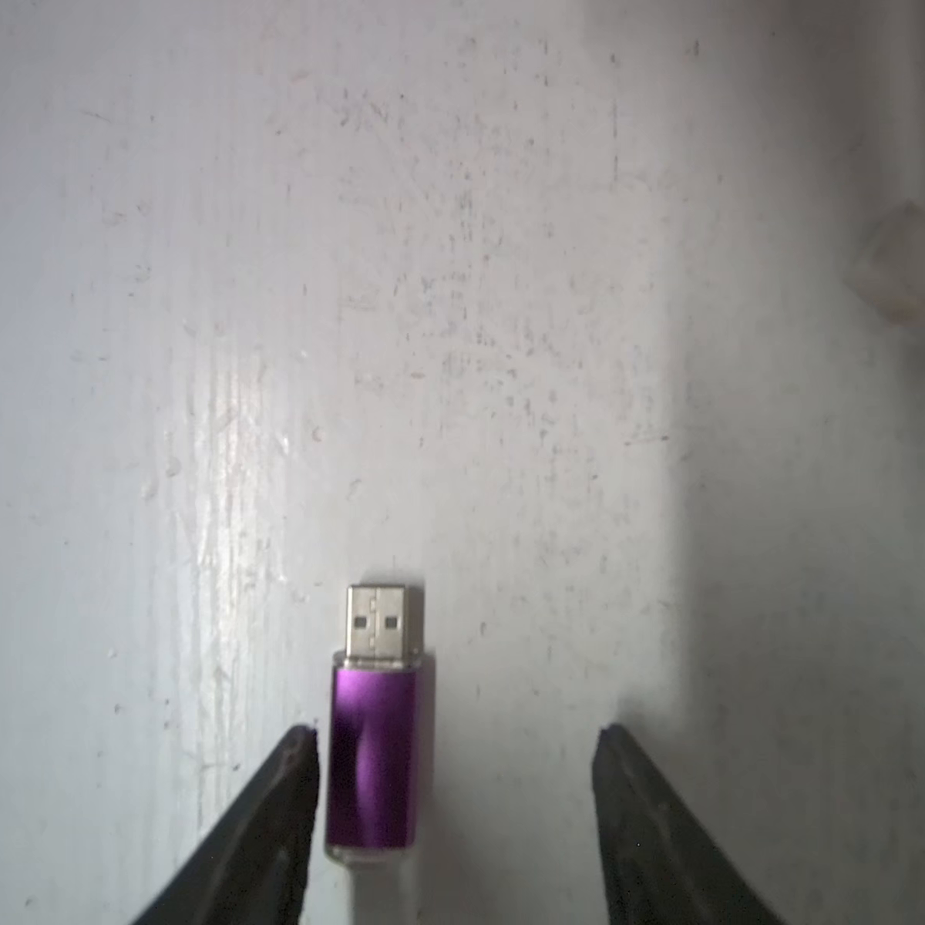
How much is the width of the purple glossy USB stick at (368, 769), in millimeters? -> Best guess: 17 mm.
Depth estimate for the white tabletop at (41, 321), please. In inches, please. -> It's roughly 4.5 in from the lens.
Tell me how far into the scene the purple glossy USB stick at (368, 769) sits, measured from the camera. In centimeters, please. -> About 9.9 cm.
